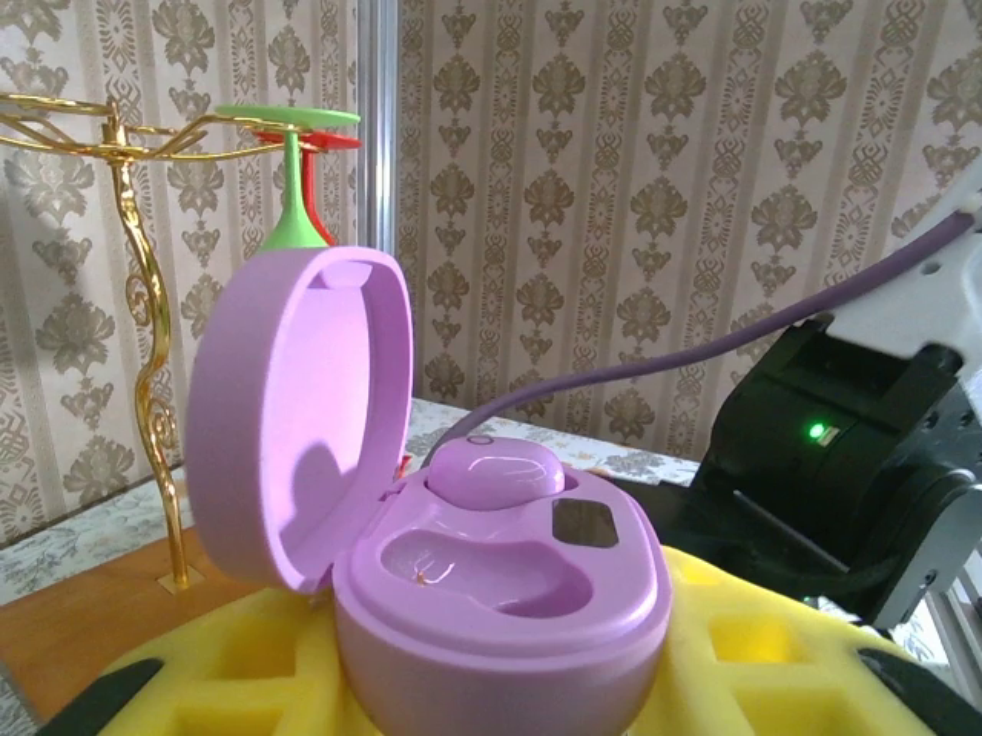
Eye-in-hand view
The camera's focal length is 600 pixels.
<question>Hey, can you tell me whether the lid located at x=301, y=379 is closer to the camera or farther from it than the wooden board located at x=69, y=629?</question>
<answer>Closer</answer>
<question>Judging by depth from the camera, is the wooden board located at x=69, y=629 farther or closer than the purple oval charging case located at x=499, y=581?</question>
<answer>Farther</answer>
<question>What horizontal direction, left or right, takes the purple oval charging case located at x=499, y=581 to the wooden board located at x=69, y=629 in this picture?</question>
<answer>Left</answer>
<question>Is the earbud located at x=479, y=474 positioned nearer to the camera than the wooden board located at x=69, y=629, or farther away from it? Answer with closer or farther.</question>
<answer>Closer</answer>
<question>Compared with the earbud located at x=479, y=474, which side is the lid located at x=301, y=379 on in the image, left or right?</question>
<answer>Left</answer>
